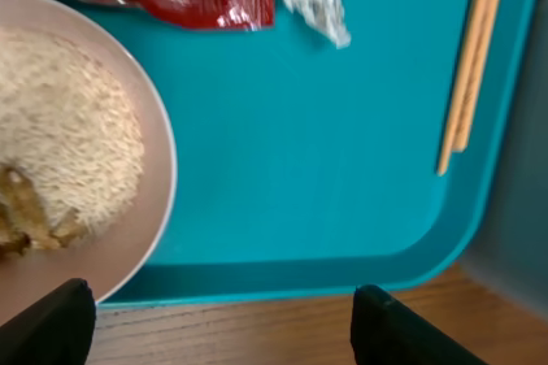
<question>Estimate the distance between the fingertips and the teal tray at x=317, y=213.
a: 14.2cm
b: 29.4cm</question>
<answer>a</answer>
